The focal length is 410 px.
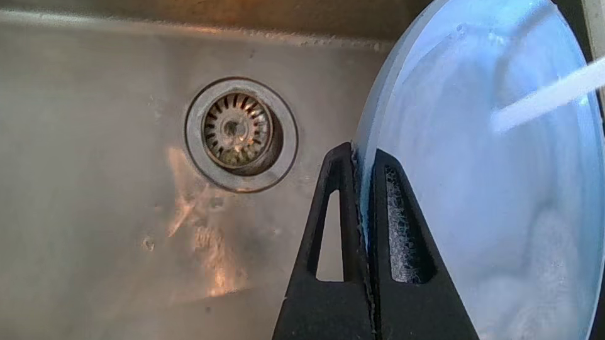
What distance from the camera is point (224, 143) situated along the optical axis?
17.20 inches

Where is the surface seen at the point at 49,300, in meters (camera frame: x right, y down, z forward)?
(-0.210, 0.109, 0.343)

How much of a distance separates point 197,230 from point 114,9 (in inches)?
8.59

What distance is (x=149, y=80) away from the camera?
0.41 metres

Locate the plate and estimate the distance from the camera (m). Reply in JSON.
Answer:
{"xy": [498, 196], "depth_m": 0.196}

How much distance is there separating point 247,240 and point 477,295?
27.8cm

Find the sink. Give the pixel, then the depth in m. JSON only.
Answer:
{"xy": [102, 210], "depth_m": 0.374}

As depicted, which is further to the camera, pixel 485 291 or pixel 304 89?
pixel 304 89

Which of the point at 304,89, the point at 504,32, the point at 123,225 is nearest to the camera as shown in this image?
the point at 504,32

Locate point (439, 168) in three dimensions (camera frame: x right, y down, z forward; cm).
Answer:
(6.0, -0.1, 17.8)

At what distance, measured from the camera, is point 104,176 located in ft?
1.25

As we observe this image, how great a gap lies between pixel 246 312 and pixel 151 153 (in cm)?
18.4

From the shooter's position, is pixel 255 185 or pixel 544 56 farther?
pixel 255 185

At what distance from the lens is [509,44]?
0.19 metres

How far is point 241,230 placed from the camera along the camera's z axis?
0.43 meters

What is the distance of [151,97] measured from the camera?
1.334 ft

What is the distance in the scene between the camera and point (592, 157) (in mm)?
217

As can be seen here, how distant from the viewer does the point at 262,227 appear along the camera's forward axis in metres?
0.44

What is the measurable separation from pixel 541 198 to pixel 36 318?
1.248 feet
